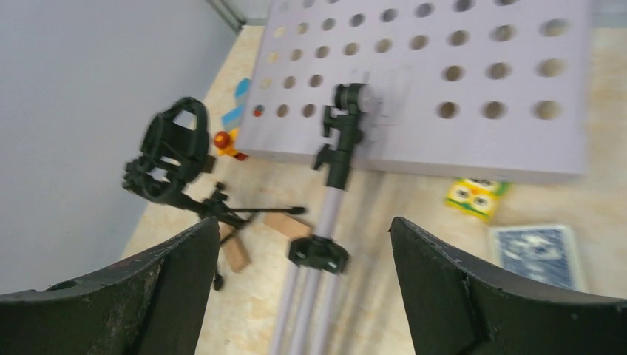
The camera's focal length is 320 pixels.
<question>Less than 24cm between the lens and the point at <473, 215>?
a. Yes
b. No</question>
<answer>b.</answer>
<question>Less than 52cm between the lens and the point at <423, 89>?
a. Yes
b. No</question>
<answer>a.</answer>
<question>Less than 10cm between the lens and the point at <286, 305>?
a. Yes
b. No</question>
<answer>b.</answer>
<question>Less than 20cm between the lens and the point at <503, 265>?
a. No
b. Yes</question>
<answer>a.</answer>
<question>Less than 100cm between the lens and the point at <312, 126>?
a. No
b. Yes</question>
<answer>b.</answer>
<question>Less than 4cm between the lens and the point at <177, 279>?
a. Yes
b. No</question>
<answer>b.</answer>
